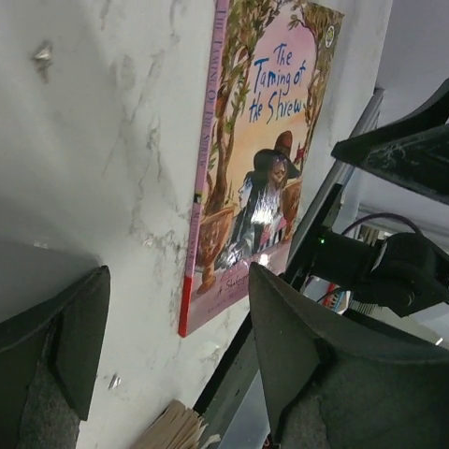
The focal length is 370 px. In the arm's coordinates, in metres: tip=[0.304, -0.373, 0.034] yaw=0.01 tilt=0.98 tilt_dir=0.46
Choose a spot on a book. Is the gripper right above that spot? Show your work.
Book: pixel (272, 46)
Going straight down, the gripper lands at: (130, 251)
Gap right in the picture ≈ 0.104 m
Gap up in the picture ≈ 0.078 m
Picture right, in the arm's axes = (cos(yaw), sin(yaw)) = (cos(0.01), sin(0.01)) = (1.000, 0.010)
Picture up, in the arm's axes = (-sin(yaw), cos(yaw)) = (-0.010, 1.000)
Move = gap right * picture right + gap up * picture up = 0.104 * (1.000, 0.010) + 0.078 * (-0.010, 1.000) = (0.103, 0.079) m
Target = tip + move = (0.304, -0.373) + (0.103, 0.079) = (0.407, -0.294) m
Distance to move = sqrt(0.103^2 + 0.079^2) = 0.130 m
Lined up (within 0.02 m)? 0.130 >= 0.02, so no
